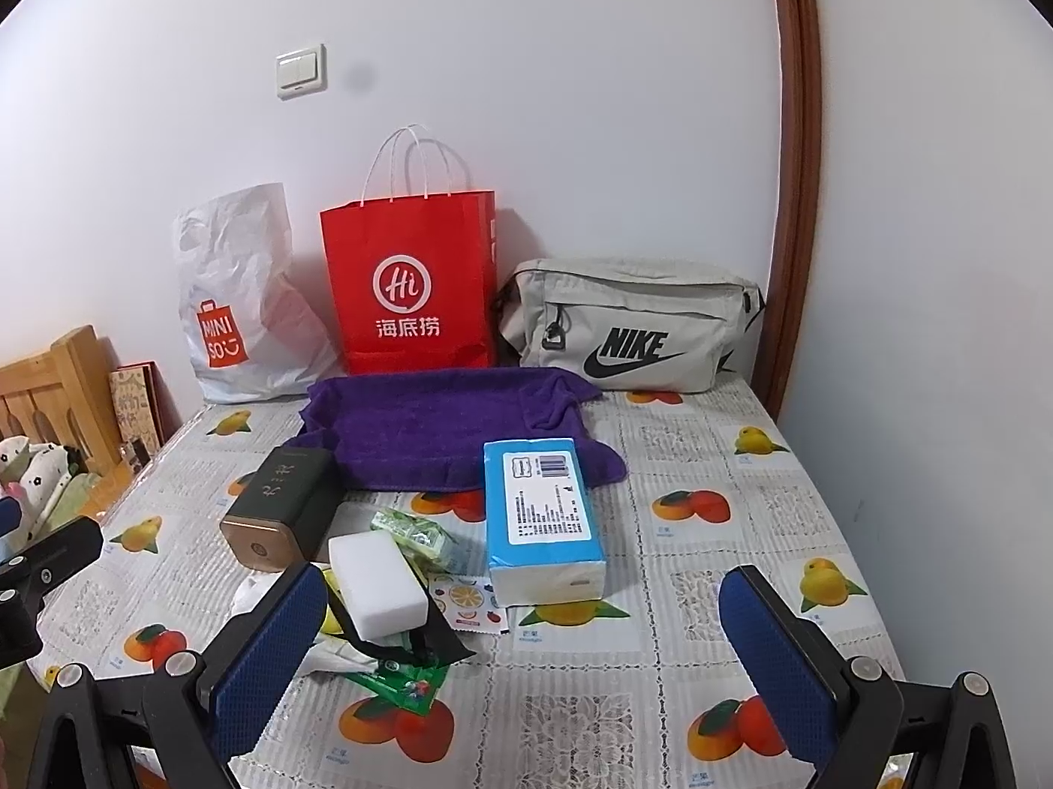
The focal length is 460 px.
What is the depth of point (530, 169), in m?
0.626
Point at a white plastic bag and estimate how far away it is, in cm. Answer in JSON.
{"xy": [257, 341], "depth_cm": 56.5}
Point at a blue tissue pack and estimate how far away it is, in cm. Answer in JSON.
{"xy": [541, 531], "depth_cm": 35.6}
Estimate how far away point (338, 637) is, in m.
0.289
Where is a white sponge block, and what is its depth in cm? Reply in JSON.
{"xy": [383, 595], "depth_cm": 29.0}
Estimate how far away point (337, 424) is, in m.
0.584
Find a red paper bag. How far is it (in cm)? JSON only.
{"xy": [407, 263], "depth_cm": 58.6}
